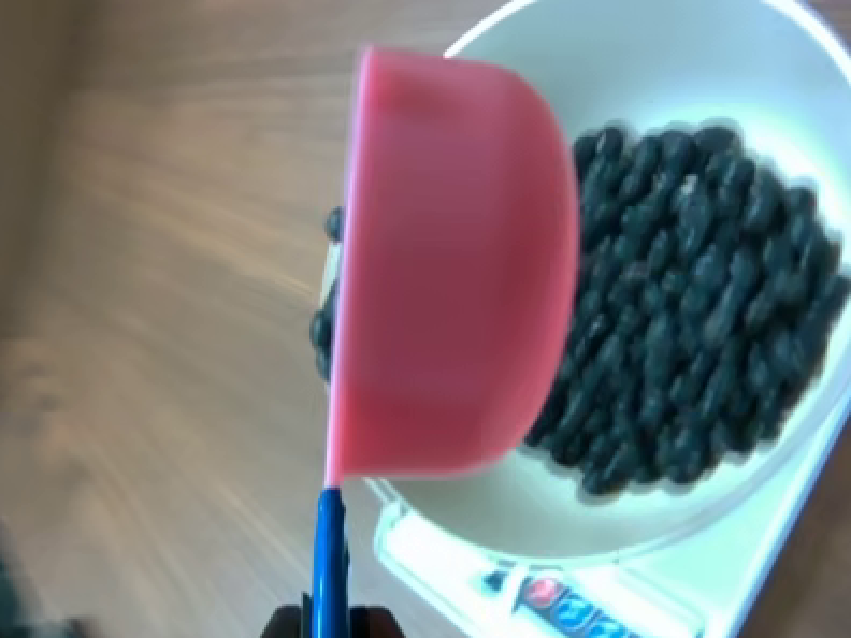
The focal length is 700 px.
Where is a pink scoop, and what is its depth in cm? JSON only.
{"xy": [460, 224], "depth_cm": 10.0}
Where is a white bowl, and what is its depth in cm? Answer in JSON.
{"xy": [637, 63], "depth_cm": 20.9}
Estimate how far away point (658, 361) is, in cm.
21.3
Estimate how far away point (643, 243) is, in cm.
21.7
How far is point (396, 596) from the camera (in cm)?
35.0
